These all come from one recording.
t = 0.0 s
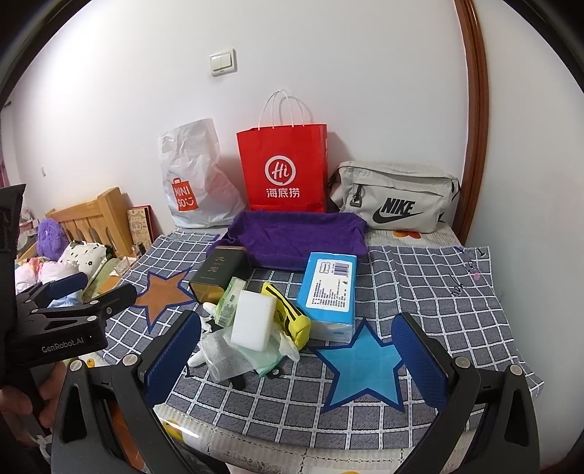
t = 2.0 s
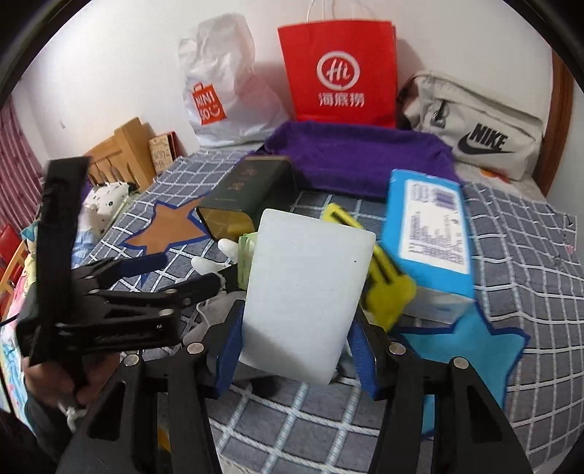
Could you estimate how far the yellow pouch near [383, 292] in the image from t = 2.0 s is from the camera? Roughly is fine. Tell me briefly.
Approximately 135 millimeters.
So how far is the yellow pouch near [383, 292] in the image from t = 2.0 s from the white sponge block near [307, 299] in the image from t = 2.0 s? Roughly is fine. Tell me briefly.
63 millimeters
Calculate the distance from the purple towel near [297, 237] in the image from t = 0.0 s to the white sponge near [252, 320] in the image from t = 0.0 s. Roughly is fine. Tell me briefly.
The distance is about 323 millimeters.
